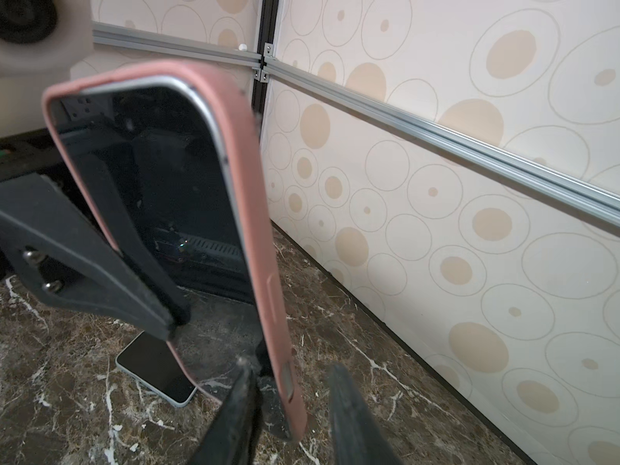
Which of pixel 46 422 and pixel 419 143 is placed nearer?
pixel 46 422

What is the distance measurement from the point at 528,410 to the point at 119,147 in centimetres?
74.1

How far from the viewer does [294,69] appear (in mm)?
666

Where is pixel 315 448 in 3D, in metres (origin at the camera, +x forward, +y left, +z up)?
(0.429, -0.007, -0.330)

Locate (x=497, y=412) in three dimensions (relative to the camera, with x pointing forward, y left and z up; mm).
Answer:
(568, -386, -349)

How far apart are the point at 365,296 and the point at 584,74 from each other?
552 mm

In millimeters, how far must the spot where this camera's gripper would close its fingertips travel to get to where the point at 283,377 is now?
5

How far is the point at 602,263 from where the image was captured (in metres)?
0.408

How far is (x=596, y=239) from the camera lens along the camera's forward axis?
405 mm

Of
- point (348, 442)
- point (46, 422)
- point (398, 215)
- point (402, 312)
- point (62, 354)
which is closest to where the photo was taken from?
point (348, 442)

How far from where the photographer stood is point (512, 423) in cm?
55.3

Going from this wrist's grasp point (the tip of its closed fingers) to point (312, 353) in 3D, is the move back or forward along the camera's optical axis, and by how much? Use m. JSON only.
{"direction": "forward", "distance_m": 0.458}

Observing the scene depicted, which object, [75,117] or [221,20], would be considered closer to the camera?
[75,117]

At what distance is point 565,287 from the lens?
1.456ft

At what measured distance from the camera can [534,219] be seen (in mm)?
446

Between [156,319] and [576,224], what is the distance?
555mm

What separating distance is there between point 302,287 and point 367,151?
1.161 feet

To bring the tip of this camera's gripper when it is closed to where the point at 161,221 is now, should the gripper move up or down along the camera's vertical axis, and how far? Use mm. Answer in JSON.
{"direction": "up", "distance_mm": 53}

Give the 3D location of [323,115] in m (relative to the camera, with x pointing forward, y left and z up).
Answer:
(0.663, -0.033, 0.278)

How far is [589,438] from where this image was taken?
476 mm

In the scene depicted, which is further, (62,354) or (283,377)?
(62,354)

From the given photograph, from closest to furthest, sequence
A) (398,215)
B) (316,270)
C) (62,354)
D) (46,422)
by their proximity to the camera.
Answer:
(46,422)
(62,354)
(398,215)
(316,270)

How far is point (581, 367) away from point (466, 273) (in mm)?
204

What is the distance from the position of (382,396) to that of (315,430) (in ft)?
0.512

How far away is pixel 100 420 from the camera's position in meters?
0.372

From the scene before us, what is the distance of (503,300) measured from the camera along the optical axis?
510mm

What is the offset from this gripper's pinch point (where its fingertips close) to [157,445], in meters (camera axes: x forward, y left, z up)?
(0.277, 0.218, -0.244)
